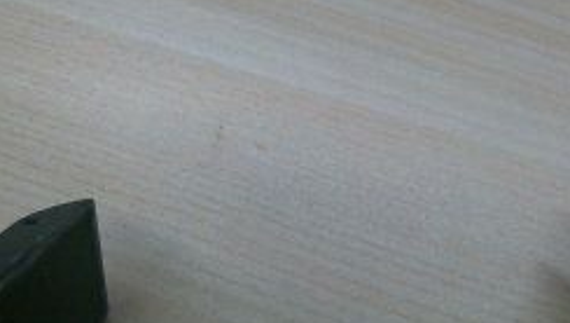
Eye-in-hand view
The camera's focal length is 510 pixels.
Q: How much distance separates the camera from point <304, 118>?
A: Close to 11.9 cm.
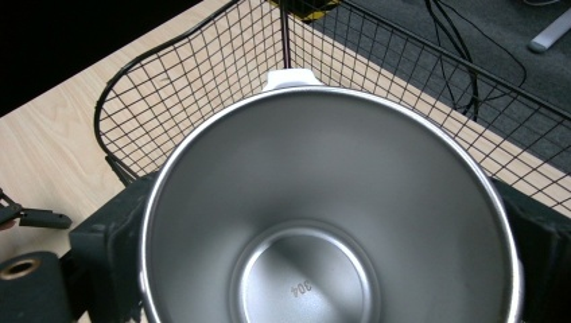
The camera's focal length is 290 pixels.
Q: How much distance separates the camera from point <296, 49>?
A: Close to 42.6 cm.
